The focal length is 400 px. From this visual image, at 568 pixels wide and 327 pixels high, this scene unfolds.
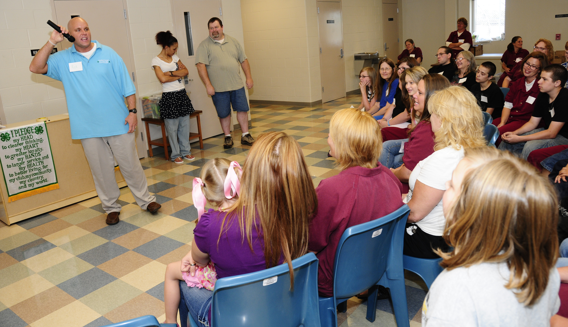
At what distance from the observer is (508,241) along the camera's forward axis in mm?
873

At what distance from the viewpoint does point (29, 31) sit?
418 cm

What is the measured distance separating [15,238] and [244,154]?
2739 millimetres

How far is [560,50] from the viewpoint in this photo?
9.63 metres

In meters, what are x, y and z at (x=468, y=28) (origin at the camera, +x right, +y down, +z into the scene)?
(5.17, -3.78, 11.25)

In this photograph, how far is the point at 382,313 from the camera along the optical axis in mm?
2170

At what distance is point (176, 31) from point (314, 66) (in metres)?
3.66

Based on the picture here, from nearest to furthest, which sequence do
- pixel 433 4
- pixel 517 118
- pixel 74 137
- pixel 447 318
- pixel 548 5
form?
pixel 447 318 < pixel 74 137 < pixel 517 118 < pixel 548 5 < pixel 433 4

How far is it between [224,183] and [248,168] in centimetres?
23

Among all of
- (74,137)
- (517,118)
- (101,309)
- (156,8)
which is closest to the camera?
(101,309)

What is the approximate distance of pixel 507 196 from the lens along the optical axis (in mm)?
839

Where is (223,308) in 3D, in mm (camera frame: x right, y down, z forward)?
(-187, 452, 1250)

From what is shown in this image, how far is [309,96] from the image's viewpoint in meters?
8.71

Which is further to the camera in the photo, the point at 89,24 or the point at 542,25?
the point at 542,25

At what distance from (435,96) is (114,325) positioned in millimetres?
1795

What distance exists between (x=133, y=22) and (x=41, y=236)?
3.03 metres

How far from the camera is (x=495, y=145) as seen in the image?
356 cm

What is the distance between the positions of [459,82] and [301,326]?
410cm

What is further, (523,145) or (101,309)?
(523,145)

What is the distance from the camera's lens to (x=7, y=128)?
3.51 metres

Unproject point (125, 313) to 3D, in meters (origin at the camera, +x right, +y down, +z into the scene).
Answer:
(-0.91, 0.86, 2.31)

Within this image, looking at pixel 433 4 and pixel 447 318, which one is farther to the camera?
pixel 433 4

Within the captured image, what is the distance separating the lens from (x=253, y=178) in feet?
4.59
